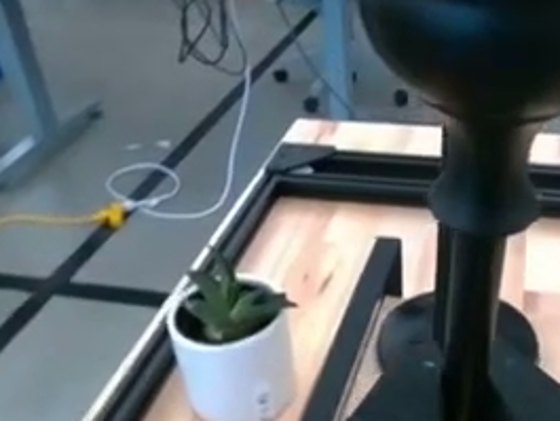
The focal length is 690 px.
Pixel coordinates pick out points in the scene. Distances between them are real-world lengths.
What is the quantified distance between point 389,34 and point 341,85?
2.532 metres

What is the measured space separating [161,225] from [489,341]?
2.268 metres

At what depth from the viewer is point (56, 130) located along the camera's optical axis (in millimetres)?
2926

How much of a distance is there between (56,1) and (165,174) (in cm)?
252.0

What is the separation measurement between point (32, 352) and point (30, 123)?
1.325m

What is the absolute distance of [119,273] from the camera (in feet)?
6.914

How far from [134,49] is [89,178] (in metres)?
1.372

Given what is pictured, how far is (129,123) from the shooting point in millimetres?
3044

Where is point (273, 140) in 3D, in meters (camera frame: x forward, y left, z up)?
(2.783, 0.014, 0.273)

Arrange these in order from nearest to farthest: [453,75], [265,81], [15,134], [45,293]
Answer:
[453,75] < [45,293] < [15,134] < [265,81]

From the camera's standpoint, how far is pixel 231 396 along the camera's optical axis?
1.443ft

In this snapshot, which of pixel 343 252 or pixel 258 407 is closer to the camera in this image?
pixel 258 407

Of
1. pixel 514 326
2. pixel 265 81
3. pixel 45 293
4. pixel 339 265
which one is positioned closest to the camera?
pixel 514 326

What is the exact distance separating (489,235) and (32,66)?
9.685 ft

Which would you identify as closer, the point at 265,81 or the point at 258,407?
the point at 258,407

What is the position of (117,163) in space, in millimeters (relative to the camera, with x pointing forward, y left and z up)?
(2728, 595, 170)

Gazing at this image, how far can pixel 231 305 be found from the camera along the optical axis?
0.443m

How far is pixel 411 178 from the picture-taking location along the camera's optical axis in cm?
69.8

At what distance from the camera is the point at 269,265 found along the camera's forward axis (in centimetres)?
60.7

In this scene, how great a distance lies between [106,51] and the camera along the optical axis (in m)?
3.808

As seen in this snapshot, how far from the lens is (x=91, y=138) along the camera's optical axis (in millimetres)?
2954

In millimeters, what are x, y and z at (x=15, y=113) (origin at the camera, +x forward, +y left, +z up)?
(3227, 1122, 414)

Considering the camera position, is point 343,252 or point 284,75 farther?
point 284,75
